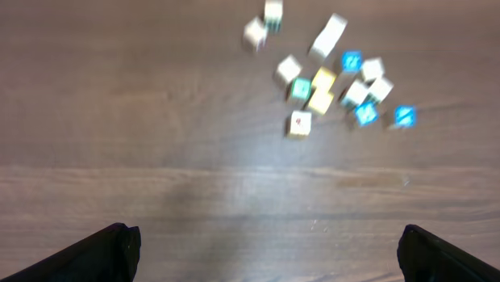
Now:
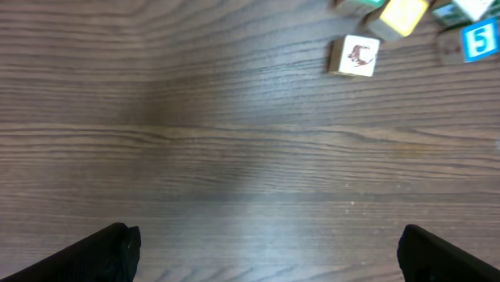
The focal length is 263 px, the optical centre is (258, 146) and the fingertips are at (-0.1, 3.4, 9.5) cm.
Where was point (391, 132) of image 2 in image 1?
[332, 171]
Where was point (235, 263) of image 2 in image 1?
[232, 274]
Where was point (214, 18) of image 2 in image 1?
[220, 108]
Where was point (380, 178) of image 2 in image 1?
[331, 203]
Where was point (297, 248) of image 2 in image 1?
[279, 260]
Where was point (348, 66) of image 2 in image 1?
[295, 128]
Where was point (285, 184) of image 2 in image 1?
[267, 208]
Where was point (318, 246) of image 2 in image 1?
[295, 258]
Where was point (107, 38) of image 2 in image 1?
[159, 119]
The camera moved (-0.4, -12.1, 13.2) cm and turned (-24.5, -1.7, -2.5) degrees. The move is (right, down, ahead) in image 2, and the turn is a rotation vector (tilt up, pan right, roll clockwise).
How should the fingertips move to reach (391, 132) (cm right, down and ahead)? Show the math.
Match in image 1: (332, 171)
Lens distortion: small
Without the rotation = (332, 171) rotated by (24.5, 1.7, 2.5) degrees = (346, 59)
Disparity in y = 59 − 132 = -73 px
Pixels from centre = 59 − 146 = -87 px
Depth = (focal length × move down − pixels from centre × move ahead) ÷ disparity = (263 × (-12.1) − (-87) × 13.2) ÷ (-73) = (-3182.3 − (-1148.4)) ÷ (-73) = -2033.9 ÷ (-73) = 27.9 cm
Right of the camera = (x − centre x) × depth ÷ focal length = (391 − 258) × 27.9 ÷ 263 = 14.1 cm
Down from the camera = (y − centre y) × depth ÷ focal length = (132 − 146) × 27.9 ÷ 263 = -1.5 cm
From the fingertips = (right, down, depth) − fingertips = (14.1, -1.5, 27.9) − (-0.1, 3.4, 9.5) = (14.2, -4.9, 18.4) cm
Between the fingers? no
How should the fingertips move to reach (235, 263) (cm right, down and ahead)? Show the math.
Match in image 1: (232, 274)
Lens distortion: small
Without the rotation = (232, 274) rotated by (24.5, 1.7, 2.5) degrees = (240, 152)
Disparity in y = 152 − 263 = -111 px
Pixels from centre = 152 − 146 = 6 px
Depth = (focal length × move down − pixels from centre × move ahead) ÷ disparity = (263 × (-12.1) − 6 × 13.2) ÷ (-111) = (-3182.3 − 79.2) ÷ (-111) = -3261.5 ÷ (-111) = 29.4 cm
Right of the camera = (x − centre x) × depth ÷ focal length = (235 − 258) × 29.4 ÷ 263 = -2.6 cm
Down from the camera = (y − centre y) × depth ÷ focal length = (263 − 146) × 29.4 ÷ 263 = 13.1 cm
From the fingertips = (right, down, depth) − fingertips = (-2.6, 13.1, 29.4) − (-0.1, 3.4, 9.5) = (-2.5, 9.7, 19.9) cm
Between the fingers? no
